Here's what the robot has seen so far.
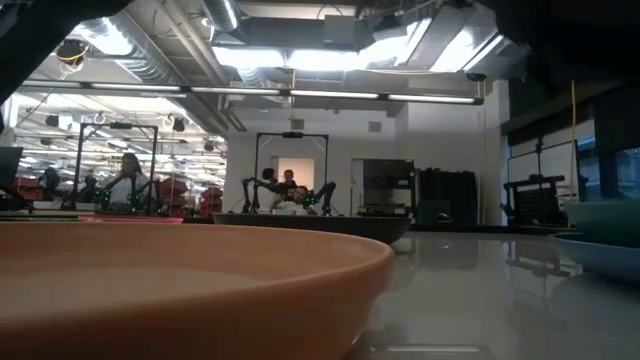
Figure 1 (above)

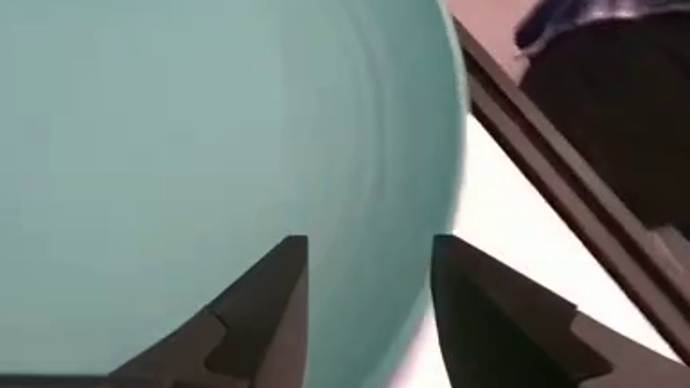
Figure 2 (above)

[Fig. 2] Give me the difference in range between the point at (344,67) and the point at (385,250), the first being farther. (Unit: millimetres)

27

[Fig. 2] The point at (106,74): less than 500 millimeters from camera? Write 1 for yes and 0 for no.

1

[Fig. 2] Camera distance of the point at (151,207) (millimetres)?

183

